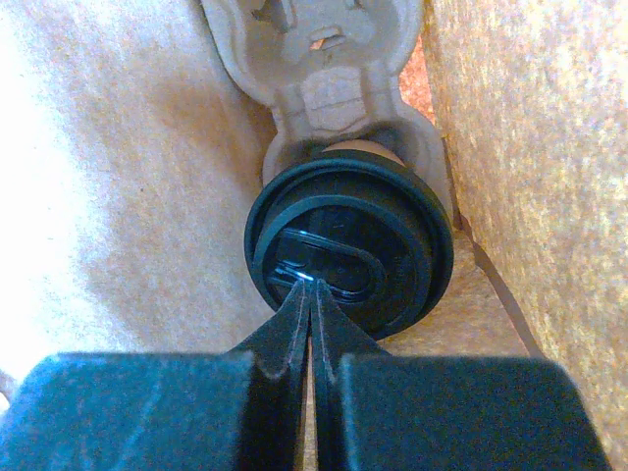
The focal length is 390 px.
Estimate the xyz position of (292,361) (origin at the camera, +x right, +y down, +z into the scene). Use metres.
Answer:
(-0.004, 0.024, 0.075)

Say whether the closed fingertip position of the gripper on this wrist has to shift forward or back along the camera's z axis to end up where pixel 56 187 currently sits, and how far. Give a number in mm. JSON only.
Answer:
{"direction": "forward", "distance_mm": 34}

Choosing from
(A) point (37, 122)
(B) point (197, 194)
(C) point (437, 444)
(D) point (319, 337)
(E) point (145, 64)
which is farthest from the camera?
(B) point (197, 194)

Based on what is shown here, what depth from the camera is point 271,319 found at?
0.103 meters

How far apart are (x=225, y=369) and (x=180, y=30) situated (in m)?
0.232

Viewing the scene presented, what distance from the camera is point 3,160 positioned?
0.173 meters

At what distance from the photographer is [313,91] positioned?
23.9 centimetres

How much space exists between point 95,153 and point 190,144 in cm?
5.1

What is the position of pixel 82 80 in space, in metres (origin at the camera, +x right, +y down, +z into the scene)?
(-0.112, -0.077, 0.185)

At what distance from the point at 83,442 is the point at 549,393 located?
3.8cm

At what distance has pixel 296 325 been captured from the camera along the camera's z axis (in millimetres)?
98

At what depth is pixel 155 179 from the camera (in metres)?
0.214

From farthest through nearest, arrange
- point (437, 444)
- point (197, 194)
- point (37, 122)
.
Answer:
1. point (197, 194)
2. point (37, 122)
3. point (437, 444)

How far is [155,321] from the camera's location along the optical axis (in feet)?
0.720

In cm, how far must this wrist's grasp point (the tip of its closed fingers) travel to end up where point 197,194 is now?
11.9

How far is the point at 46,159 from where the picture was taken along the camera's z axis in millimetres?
180

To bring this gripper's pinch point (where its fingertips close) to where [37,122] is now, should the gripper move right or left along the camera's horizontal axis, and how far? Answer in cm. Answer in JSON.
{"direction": "left", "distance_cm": 12.6}

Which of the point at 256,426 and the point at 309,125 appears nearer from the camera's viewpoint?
the point at 256,426

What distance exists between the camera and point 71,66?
0.181 metres

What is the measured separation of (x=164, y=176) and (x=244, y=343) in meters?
0.160

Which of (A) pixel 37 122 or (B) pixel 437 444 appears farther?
(A) pixel 37 122

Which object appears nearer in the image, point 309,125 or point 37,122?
point 37,122

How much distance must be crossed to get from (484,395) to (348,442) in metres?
0.012

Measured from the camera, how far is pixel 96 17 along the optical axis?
0.608 feet

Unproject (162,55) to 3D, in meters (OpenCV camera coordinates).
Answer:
(-0.084, -0.101, 0.210)

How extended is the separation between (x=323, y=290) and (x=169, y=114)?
0.146 metres

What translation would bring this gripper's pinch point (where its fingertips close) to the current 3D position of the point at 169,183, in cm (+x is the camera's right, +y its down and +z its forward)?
(-8.2, -5.1, 7.1)
